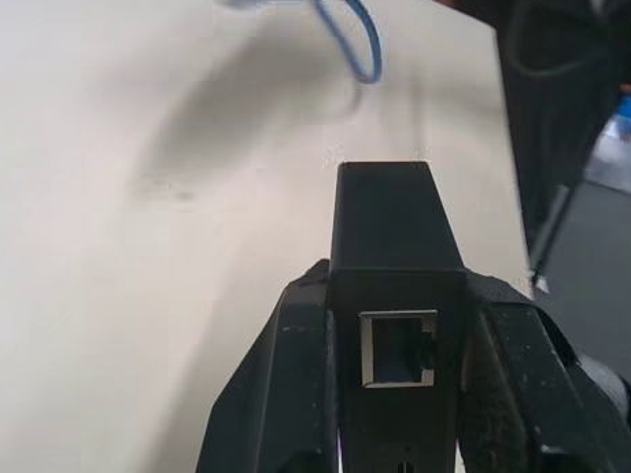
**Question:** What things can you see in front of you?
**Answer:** Black box-shaped piece, blue cable, pale surface, dark gripper fingers

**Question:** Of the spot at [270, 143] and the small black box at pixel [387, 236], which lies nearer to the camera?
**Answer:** The small black box at pixel [387, 236].

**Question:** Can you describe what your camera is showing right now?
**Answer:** My dark gripper is holding a black, box-shaped piece with a square metal-rimmed opening above a pale surface, with a blue cable near the top.

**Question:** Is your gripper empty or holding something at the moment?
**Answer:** It is holding something.

